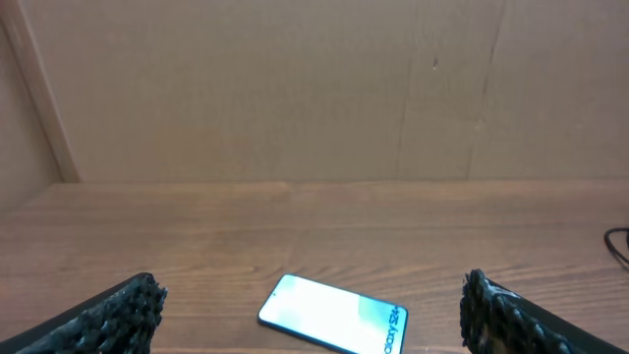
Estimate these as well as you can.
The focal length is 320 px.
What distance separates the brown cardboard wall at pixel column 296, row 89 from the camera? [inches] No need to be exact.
23
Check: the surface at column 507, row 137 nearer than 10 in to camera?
no
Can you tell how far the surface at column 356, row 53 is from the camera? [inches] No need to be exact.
22
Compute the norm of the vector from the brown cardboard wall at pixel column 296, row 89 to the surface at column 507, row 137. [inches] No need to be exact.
17
